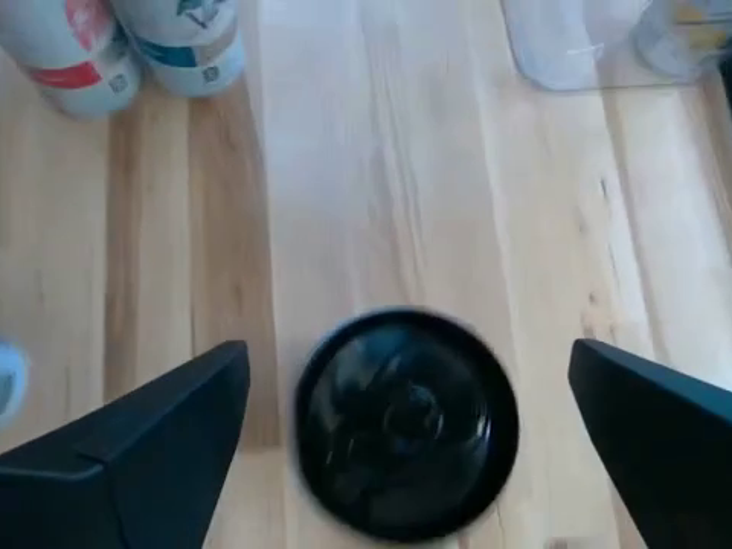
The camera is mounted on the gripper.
Tell me if the upright soda can at (195, 38) is nearer to the camera than 20 inches. Write 1 for yes and 0 for no.
1

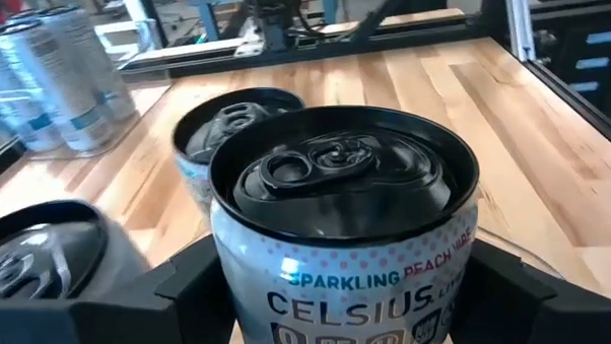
Tell me if the soda can at (343, 186) is nearer to the camera than 6.8 inches. Write 1 for yes and 0 for no.
1

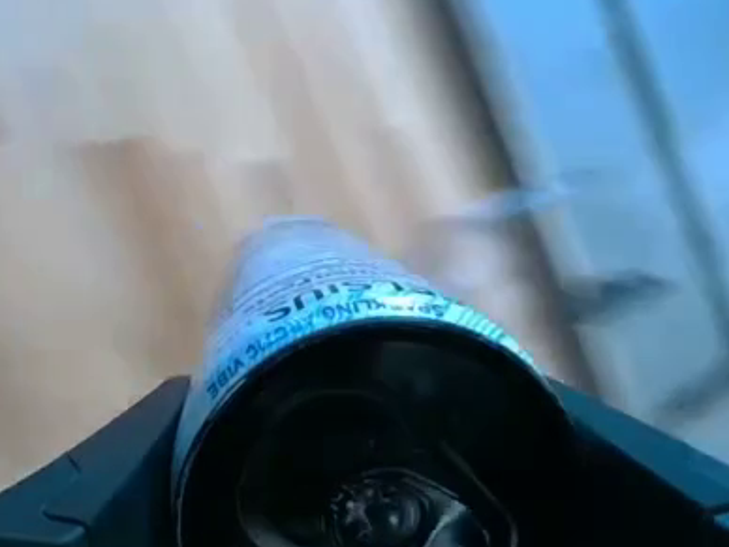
Tell me if the spot at pixel (0, 170) is nearer to the camera than 30 inches. Write 1 for yes and 0 for no.
1

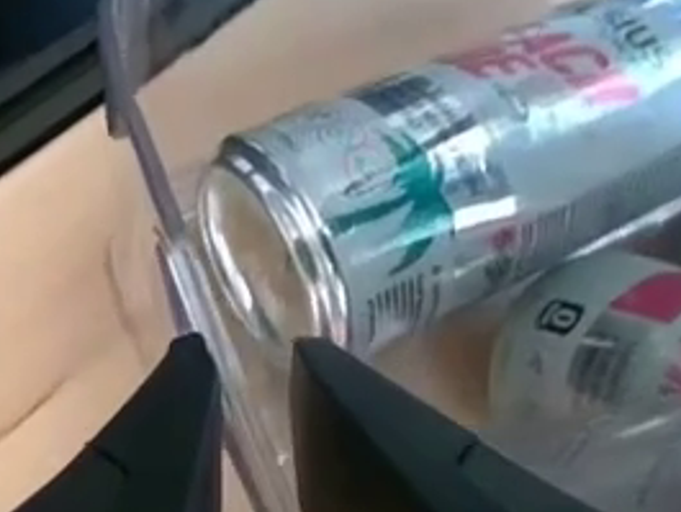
Tell me if the cans at (515, 127) is nearer to the camera than 10 inches. Write 1 for yes and 0 for no.
1

